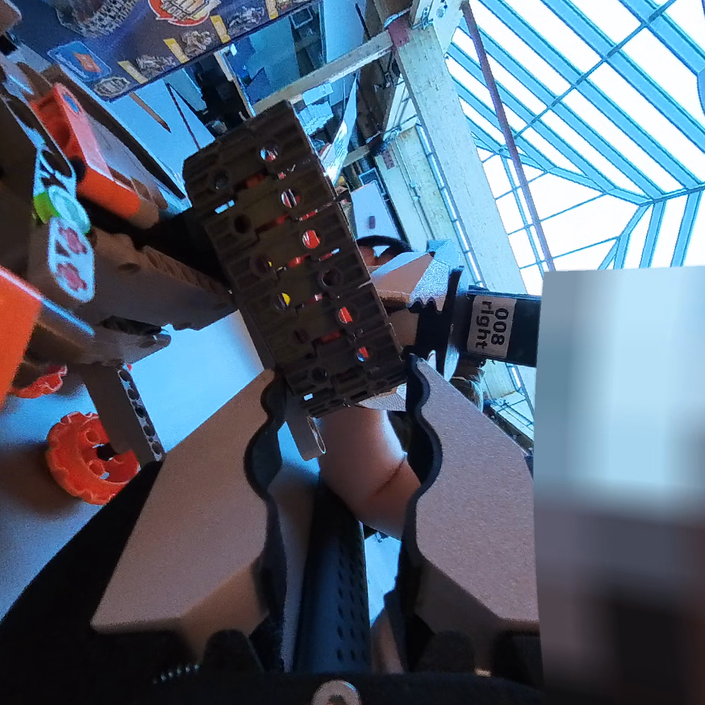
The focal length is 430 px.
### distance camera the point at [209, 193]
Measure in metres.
0.123 metres from the camera.

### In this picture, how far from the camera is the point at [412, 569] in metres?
Roughly 0.071 metres from the viewpoint.

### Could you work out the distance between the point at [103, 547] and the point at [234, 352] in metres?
Looks like 0.391 metres.

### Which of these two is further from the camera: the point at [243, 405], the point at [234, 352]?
The point at [234, 352].

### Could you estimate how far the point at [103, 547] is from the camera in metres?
Depth: 0.070 metres.

